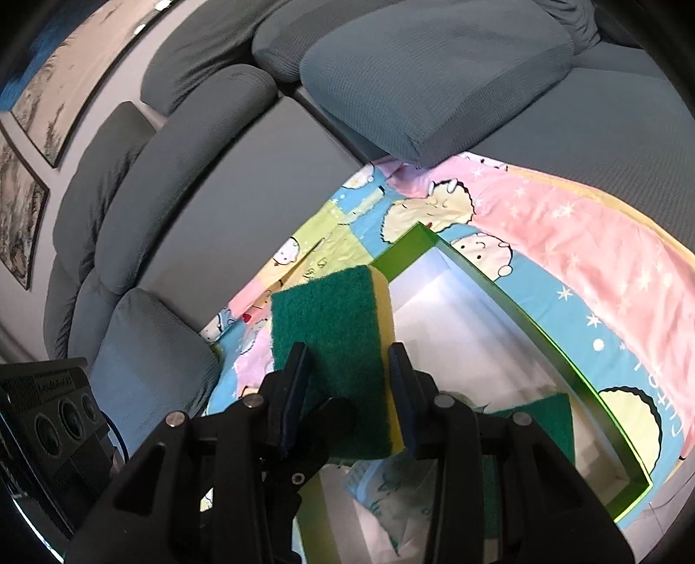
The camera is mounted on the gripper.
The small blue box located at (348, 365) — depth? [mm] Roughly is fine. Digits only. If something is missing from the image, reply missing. missing
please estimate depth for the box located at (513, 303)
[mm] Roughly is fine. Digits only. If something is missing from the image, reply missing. 134
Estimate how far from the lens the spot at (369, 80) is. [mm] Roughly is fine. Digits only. 345
